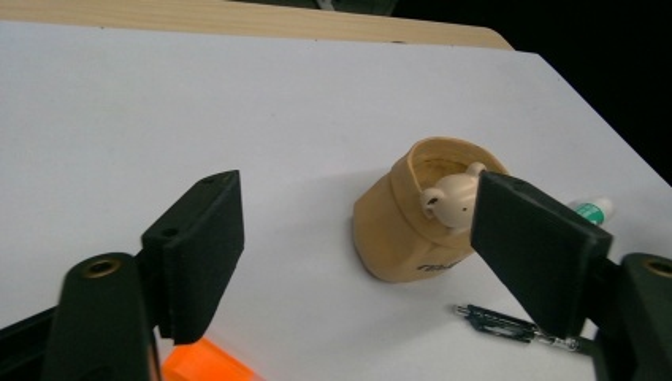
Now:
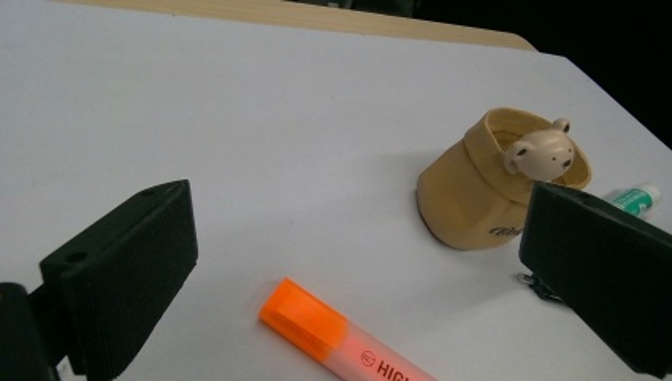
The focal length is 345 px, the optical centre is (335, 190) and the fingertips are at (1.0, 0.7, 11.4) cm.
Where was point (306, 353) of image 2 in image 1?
out of view
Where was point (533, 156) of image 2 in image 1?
[444, 205]
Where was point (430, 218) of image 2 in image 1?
[363, 250]
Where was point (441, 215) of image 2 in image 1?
[372, 248]
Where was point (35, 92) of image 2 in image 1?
out of view
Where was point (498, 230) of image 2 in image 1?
[426, 267]
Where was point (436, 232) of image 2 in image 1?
[369, 265]
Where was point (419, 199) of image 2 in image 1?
[353, 228]
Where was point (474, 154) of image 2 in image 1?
[397, 192]
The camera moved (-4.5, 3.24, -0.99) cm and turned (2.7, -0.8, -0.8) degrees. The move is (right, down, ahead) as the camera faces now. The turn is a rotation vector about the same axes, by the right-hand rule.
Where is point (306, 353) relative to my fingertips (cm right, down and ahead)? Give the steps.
Match in image 1: out of view, so can't triangulate
Estimated depth ≈ 17.1 cm
Right of the camera = (x - centre x) × depth / focal length = (306 - 335) × 17.1 / 345 = -1.4 cm
Down from the camera = (y - centre y) × depth / focal length = (353 - 190) × 17.1 / 345 = 8.1 cm
From the fingertips = (right, down, depth) - fingertips = (-1.4, 8.1, 17.1) - (1.0, 0.7, 11.4) = (-2.4, 7.4, 5.7) cm
Between the fingers? no
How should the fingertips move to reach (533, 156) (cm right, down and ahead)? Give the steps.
Match in image 1: (444, 205)
Lens distortion: small
Without the rotation = (444, 205) rotated by (-2.7, 0.8, 0.8) degrees = (449, 223)
Parallax in x = 449 - 533 = -84 px
Pixels from centre = 449 - 335 = 114 px
Depth = (focal length × move right - pixels from centre × move ahead) / parallax = (345 × (-4.5) - 114 × (-0.99)) / (-84) = (-1552.5 - (-112.86)) / (-84) = -1439.64 / (-84) = 17.1 cm
Right of the camera = (x - centre x) × depth / focal length = (533 - 335) × 17.1 / 345 = 9.8 cm
Down from the camera = (y - centre y) × depth / focal length = (156 - 190) × 17.1 / 345 = -1.7 cm
From the fingertips = (right, down, depth) - fingertips = (9.8, -1.7, 17.1) - (1.0, 0.7, 11.4) = (8.8, -2.4, 5.7) cm
Between the fingers? no
